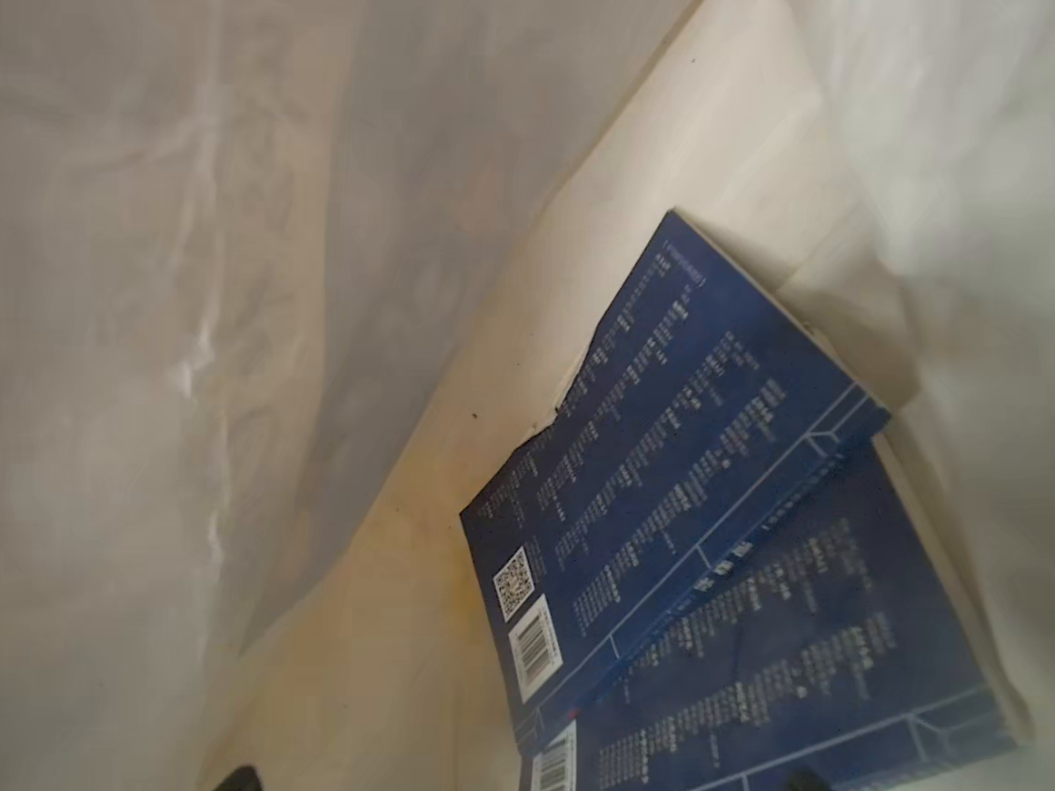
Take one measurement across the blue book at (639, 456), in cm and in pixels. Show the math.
Real size ≈ 17.4 cm
Edges: (487, 611), (783, 311)
Apparent size = √((783 − 487)² + (611 − 311)²) = 421 px
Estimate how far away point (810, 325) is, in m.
0.210
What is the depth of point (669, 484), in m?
0.221
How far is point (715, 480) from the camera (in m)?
0.204
